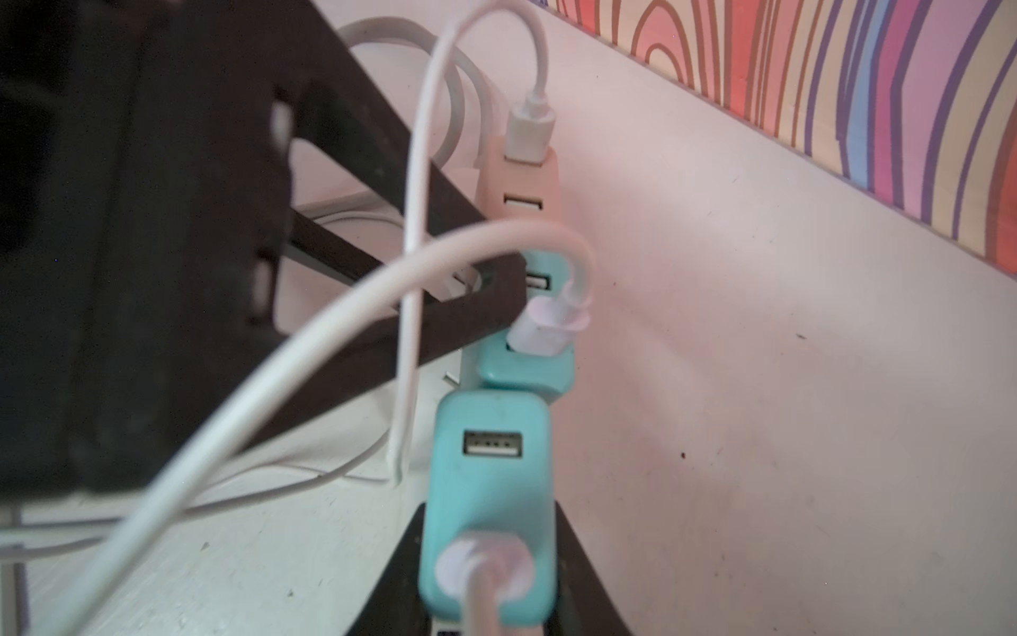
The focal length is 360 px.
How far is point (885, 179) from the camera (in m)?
0.252
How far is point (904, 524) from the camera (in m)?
0.145
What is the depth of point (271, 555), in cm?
12.8
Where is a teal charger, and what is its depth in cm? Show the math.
Location: (492, 482)
Edge pixels: (427, 501), (554, 511)
Span in the image = sqrt((554 - 427)**2 + (511 - 501)**2) = 127 px
Actual span ~ 2.6 cm
Depth = focal length * actual span / span in the image = 360 * 2.6 / 127 = 7.4 cm
